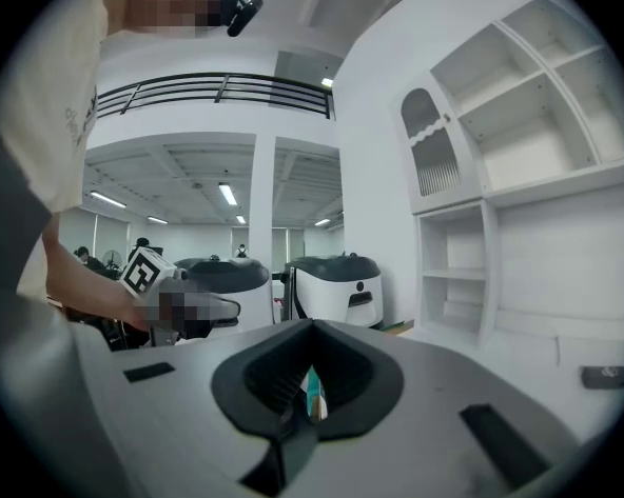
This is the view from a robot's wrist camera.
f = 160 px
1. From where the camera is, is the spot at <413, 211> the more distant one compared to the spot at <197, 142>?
No
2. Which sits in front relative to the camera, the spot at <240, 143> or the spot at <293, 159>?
The spot at <240, 143> is closer to the camera.
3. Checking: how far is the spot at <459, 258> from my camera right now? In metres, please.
0.62 m or so.
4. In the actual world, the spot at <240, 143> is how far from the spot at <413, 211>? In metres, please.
They're about 1.92 m apart.
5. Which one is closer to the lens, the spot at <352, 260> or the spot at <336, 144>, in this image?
The spot at <352, 260> is the nearer one.
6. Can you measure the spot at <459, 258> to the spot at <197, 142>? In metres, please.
Somewhere around 2.55 m.
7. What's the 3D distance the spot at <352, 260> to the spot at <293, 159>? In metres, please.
Roughly 1.90 m in a straight line.
